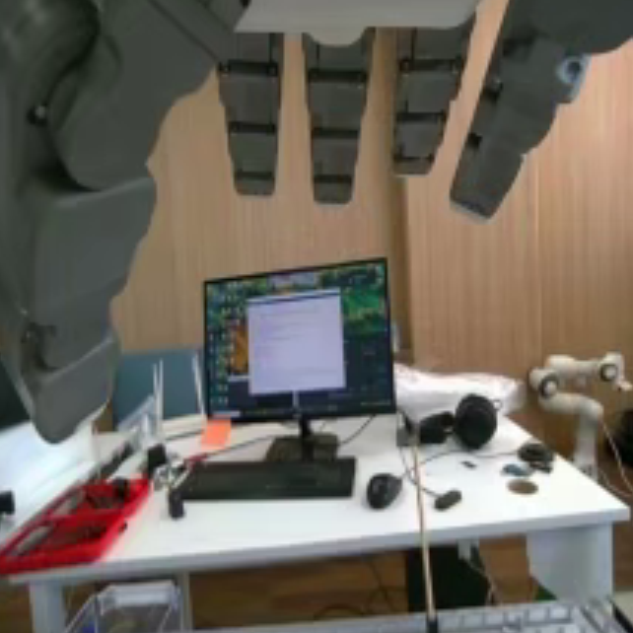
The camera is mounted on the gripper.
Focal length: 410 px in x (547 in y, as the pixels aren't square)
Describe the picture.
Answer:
A grey robotic hand hangs over a view of a white desk with a computer setup, a red tray and headphones, with a wood-panelled wall behind and a white robot arm to the right.
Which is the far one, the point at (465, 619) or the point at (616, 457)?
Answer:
the point at (616, 457)
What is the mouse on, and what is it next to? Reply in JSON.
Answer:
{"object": "mouse", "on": "white desk", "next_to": "keyboard"}
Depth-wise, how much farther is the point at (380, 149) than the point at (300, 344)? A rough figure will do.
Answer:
around 1.6 m
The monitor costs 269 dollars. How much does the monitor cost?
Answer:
269 dollars
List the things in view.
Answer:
Robotic hand, monitor, keyboard, mouse, headphones, red tray, desk, robot arm
